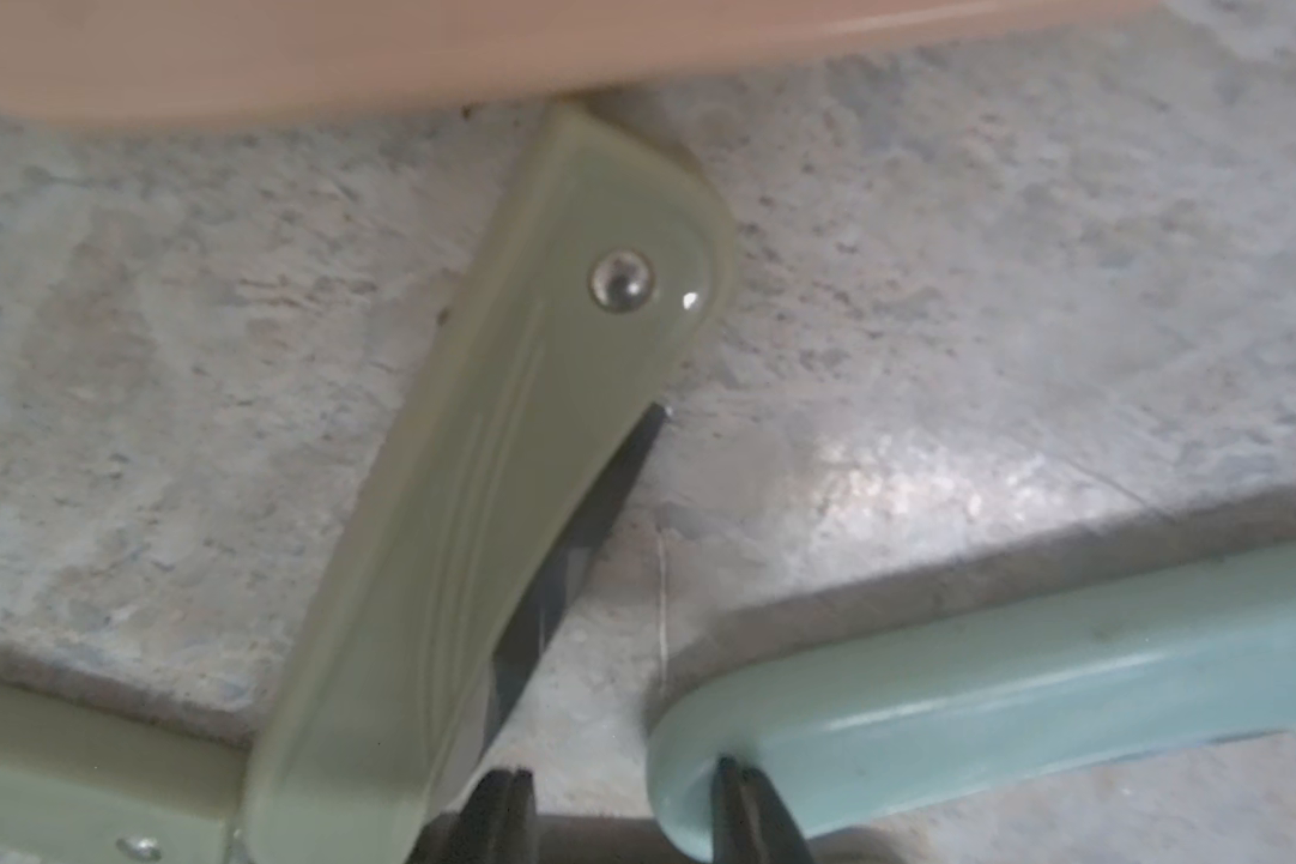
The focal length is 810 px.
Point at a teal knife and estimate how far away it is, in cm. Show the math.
Location: (1104, 682)
Edge pixels: (1078, 589), (1113, 759)
Span in pixels = √((1113 - 1078)² + (759 - 589)²) = 174 px
Actual span ≈ 1.9 cm
Depth = focal length × actual span / span in pixels = 810 × 1.9 / 174 = 8.8 cm
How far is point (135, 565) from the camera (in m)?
0.093
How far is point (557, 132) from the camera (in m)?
0.069
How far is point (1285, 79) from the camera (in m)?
0.071
